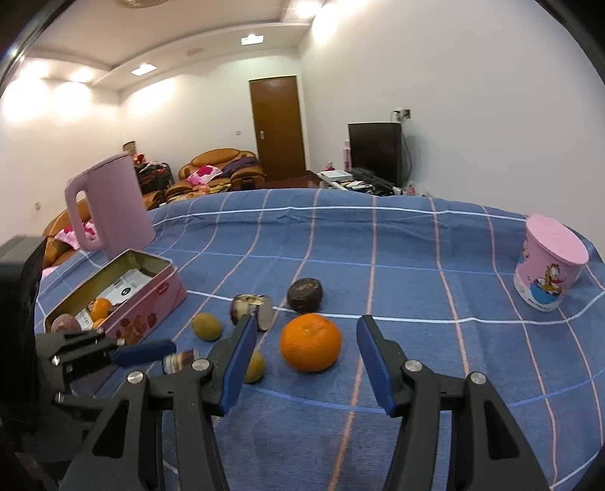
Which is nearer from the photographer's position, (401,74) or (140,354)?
(140,354)

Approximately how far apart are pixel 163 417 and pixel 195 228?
1.170ft

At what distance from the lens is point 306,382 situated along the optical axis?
158 millimetres

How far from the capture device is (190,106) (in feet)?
10.298

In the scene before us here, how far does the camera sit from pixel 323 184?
2346mm

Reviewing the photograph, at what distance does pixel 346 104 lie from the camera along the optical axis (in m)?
2.086

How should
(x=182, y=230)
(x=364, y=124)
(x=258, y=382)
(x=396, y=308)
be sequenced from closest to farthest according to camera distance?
(x=258, y=382) < (x=396, y=308) < (x=182, y=230) < (x=364, y=124)

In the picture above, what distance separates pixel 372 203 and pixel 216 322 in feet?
0.835

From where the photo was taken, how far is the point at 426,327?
186 millimetres

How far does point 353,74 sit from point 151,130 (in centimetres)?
365.5

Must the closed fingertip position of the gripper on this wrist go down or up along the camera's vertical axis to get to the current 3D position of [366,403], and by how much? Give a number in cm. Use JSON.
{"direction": "down", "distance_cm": 6.4}

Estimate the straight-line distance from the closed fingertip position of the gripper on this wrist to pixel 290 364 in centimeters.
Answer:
5.7

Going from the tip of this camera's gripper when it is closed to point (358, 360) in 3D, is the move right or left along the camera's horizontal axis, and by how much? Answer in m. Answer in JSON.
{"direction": "right", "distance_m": 0.041}

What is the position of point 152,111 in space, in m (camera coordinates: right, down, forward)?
(-2.830, -2.766, 2.934)

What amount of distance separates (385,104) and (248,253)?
179.4 cm

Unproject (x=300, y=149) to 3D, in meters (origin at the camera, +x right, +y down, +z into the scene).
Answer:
(-0.096, -2.131, 4.127)

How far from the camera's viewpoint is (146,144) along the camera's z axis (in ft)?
10.474

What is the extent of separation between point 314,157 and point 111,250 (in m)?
4.020

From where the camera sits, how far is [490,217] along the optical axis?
25.4cm

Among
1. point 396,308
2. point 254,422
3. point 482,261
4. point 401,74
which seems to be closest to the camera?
point 254,422

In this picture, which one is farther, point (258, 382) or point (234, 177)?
point (234, 177)

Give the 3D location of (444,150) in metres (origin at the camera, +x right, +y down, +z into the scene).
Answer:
(0.795, -0.623, 1.041)

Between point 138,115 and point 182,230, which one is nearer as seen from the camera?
point 182,230

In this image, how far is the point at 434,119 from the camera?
1.023 metres

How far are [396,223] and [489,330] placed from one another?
186 mm

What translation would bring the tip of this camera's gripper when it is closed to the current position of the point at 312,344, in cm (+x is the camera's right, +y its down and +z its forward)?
(0.4, 2.3, 2.6)

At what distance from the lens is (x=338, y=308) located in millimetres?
226
